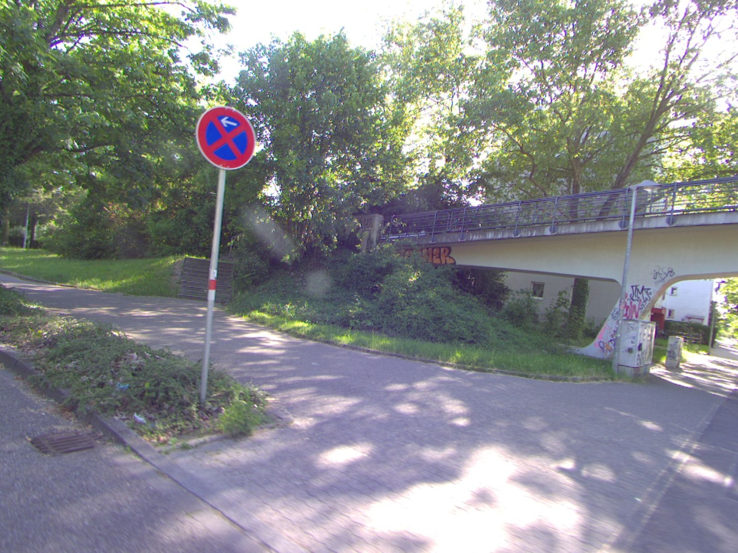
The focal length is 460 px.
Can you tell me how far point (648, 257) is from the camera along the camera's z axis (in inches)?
582

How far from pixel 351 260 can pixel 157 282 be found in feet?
24.4

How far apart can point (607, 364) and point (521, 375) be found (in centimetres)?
475

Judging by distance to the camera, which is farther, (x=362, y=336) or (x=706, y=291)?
(x=706, y=291)

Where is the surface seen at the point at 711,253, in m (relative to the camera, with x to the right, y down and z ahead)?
(10.37, -0.68, 13.79)

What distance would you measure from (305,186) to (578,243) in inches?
382

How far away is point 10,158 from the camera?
10.1 metres

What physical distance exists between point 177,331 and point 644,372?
11.4 metres

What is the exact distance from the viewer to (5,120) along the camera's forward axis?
9.87 meters

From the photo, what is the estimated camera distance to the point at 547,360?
1122cm

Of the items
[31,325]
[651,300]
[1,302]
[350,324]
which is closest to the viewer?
[31,325]

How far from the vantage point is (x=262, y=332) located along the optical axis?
1082 centimetres

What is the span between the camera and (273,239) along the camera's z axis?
729 inches

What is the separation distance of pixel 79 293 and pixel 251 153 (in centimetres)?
1260

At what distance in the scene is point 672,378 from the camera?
498 inches

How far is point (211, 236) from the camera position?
2181 centimetres

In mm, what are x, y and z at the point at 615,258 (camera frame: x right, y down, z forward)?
(8309, -572, 15360)

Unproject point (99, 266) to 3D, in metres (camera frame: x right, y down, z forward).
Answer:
(-12.76, -0.45, 21.66)

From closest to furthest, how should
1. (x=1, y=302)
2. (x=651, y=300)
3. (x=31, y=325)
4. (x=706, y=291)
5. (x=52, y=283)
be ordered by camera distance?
(x=31, y=325), (x=1, y=302), (x=651, y=300), (x=52, y=283), (x=706, y=291)

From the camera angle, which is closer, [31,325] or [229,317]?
[31,325]

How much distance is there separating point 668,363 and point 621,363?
22.2 feet

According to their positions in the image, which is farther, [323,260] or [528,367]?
[323,260]

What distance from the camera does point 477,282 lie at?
24.8 meters
